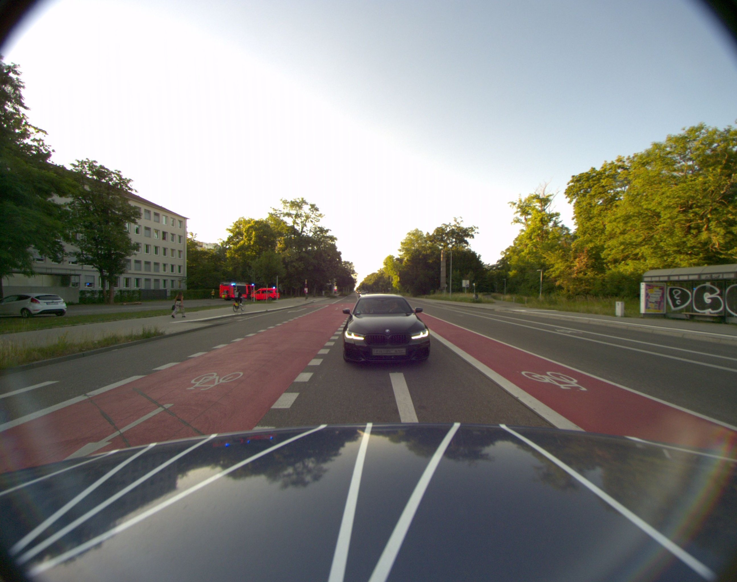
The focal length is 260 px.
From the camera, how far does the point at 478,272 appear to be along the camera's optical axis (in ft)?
200

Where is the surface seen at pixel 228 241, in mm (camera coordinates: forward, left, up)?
(67220, 36751, 13636)

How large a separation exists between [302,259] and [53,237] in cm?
3969

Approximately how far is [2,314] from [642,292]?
38314mm

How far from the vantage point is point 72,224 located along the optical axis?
2323cm

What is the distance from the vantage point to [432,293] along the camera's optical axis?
203ft

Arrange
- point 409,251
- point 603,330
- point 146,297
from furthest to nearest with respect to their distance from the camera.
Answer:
1. point 409,251
2. point 146,297
3. point 603,330

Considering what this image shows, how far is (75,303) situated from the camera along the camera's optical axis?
29.5 meters

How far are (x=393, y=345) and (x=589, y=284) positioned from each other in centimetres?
3402

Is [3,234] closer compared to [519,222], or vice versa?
[3,234]

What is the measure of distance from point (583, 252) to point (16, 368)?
41.7 m

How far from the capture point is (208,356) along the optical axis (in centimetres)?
703

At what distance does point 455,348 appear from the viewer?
7.40 m

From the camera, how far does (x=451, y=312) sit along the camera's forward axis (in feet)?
66.2

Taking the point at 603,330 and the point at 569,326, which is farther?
the point at 569,326

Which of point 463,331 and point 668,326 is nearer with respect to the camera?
point 463,331

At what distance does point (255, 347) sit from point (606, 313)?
22225 mm

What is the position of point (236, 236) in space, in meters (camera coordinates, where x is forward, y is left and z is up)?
(65.26, 33.66, 14.53)

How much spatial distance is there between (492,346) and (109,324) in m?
16.8

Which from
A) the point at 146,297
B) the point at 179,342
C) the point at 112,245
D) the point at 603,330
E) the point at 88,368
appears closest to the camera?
the point at 88,368

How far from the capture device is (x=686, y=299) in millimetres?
14752

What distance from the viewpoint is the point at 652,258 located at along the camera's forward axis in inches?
907

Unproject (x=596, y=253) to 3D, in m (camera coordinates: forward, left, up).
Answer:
(29.87, -26.16, 4.64)
